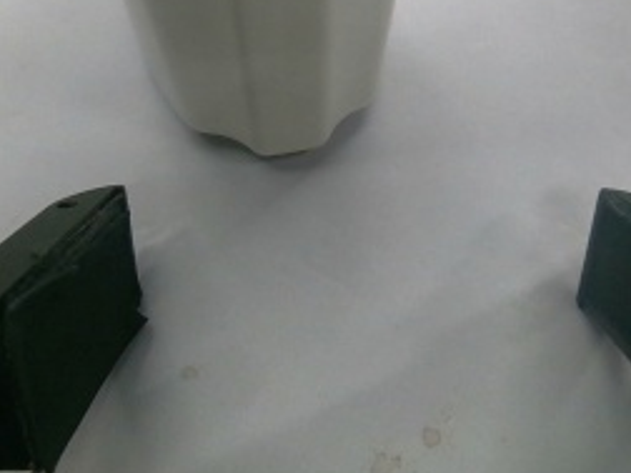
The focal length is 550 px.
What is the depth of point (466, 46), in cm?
13.0
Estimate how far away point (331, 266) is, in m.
0.104
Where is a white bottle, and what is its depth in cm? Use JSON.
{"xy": [261, 1], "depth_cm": 7.7}
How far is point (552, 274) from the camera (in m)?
0.105
